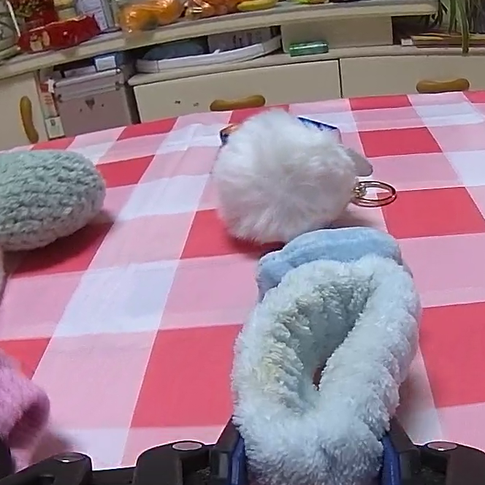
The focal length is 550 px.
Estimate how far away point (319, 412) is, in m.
0.116
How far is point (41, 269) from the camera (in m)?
0.297
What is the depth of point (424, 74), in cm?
126.1
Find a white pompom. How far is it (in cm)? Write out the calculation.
Location: (285, 176)
Endpoints: (241, 238), (317, 128)
Span in the image = sqrt((317 - 241)^2 + (238 - 128)^2) = 134 px
Real span: about 6.5 cm
Distance = focal length * real span / span in the image = 550 * 6.5 / 134 = 26.7 cm
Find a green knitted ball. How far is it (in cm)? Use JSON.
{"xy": [29, 199], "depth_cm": 26.7}
